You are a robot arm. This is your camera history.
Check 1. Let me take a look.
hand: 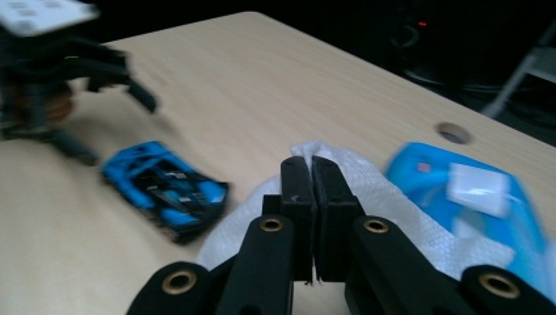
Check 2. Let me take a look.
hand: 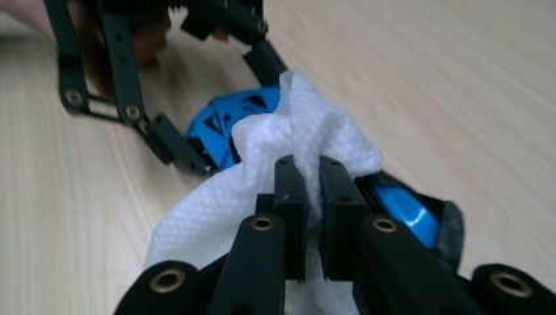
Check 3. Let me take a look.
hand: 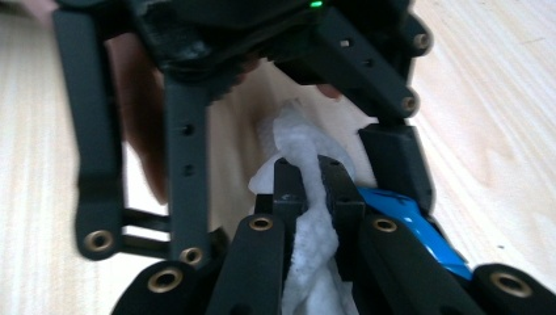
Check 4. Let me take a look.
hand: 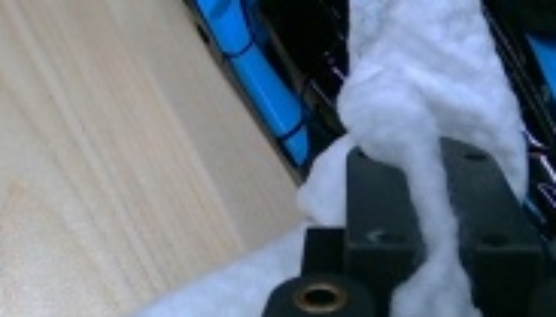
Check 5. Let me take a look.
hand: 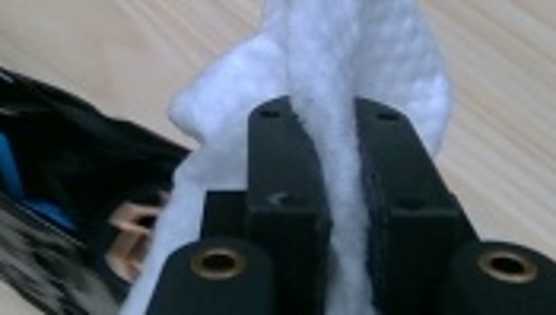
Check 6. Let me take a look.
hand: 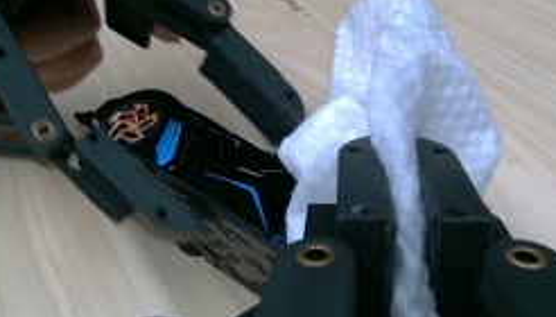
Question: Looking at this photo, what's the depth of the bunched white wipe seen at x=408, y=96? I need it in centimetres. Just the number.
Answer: 9.8

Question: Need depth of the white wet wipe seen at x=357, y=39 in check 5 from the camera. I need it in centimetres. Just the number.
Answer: 11.0

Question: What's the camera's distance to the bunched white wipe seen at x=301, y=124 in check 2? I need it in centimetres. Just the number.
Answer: 9.9

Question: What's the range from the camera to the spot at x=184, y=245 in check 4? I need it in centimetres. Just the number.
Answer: 14.4

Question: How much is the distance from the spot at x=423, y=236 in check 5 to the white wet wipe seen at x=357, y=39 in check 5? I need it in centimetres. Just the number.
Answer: 4.3

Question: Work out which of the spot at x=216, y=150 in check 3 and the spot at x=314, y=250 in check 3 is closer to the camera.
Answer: spot at x=314, y=250 in check 3

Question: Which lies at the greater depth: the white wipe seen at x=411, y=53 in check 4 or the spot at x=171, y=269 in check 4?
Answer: spot at x=171, y=269 in check 4

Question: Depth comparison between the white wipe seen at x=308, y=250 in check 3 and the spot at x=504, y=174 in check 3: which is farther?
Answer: spot at x=504, y=174 in check 3

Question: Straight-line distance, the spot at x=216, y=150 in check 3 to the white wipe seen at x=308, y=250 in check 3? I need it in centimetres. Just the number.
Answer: 7.5

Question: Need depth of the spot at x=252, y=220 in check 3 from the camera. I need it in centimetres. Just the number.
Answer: 8.5

